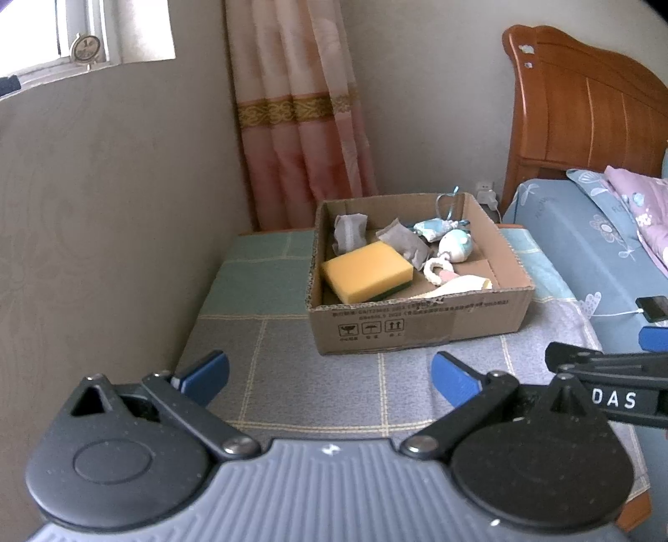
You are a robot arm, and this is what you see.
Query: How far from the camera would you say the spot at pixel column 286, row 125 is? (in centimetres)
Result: 67.7 centimetres.
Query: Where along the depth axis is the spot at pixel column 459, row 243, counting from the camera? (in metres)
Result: 0.401 metres.
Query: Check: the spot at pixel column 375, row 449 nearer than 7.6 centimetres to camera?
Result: Yes.
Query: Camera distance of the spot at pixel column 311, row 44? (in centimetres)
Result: 57.2 centimetres.
